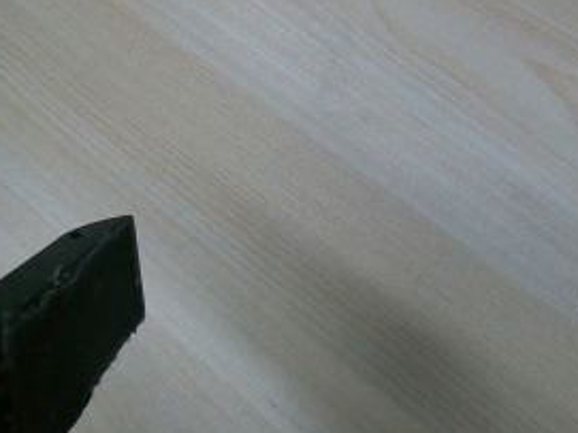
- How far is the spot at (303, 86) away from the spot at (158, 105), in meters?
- Straight-line distance, the spot at (303, 86) to the spot at (158, 105): 0.054 m.
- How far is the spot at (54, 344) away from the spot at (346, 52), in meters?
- Straight-line distance, the spot at (54, 344) to the spot at (346, 52): 0.138 m.
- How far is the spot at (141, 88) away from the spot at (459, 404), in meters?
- Straight-line distance, the spot at (141, 88) to the spot at (459, 404): 0.154 m.
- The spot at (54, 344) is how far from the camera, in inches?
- The z-distance from the camera to the spot at (54, 344) is 2.7 in.
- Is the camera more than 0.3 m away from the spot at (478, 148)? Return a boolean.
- False
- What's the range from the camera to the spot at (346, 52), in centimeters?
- The spot at (346, 52) is at a depth of 16.8 cm.
